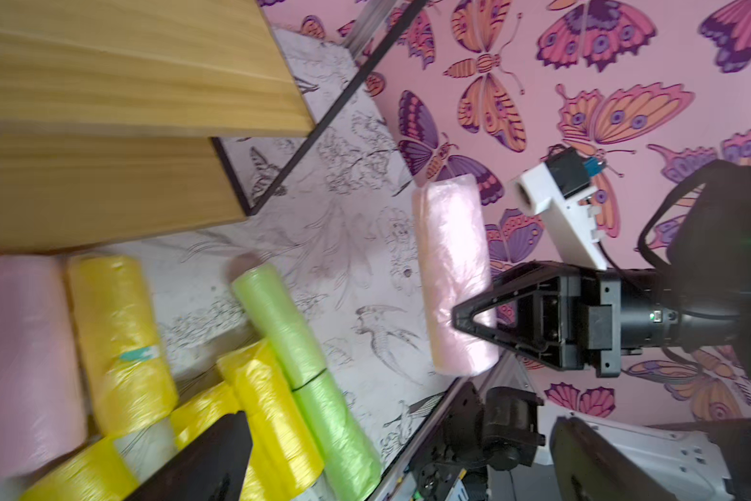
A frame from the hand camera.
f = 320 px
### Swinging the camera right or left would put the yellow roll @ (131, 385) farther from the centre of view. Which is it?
right

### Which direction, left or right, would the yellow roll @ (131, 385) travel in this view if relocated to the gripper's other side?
right

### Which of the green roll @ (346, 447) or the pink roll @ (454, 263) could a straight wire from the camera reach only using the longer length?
the green roll

